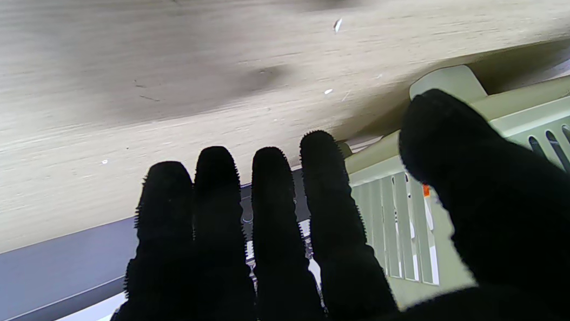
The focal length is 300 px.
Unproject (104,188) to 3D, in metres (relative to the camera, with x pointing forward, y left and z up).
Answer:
(0.258, 0.164, -0.025)

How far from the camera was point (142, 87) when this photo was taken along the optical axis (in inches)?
4.86

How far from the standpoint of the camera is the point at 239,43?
0.116 metres

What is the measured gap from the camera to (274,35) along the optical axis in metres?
0.120

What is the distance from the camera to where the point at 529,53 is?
28.3cm

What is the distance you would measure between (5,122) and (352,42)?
15.6 centimetres

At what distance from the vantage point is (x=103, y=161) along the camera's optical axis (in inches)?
7.52

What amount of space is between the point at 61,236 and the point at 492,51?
634mm

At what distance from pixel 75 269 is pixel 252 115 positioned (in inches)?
19.68

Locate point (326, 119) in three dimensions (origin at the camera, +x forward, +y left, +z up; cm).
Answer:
(28.0, -3.8, 3.8)

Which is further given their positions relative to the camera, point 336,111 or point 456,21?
point 336,111

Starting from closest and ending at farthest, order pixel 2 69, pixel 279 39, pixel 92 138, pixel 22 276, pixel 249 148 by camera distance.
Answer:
pixel 2 69 < pixel 279 39 < pixel 92 138 < pixel 249 148 < pixel 22 276

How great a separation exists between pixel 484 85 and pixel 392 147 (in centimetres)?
18.0

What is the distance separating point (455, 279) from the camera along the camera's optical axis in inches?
8.52

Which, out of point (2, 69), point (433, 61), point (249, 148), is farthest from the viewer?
point (249, 148)

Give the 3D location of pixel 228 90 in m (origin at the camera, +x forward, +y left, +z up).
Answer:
(0.153, 0.030, 0.036)

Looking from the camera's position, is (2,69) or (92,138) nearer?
(2,69)

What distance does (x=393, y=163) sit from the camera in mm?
264

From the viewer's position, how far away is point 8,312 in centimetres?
44.0

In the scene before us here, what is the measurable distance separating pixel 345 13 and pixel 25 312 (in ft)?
2.074

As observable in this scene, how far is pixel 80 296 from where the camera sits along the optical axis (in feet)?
1.585

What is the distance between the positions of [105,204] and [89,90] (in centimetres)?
26.8

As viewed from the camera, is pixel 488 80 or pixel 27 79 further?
pixel 488 80
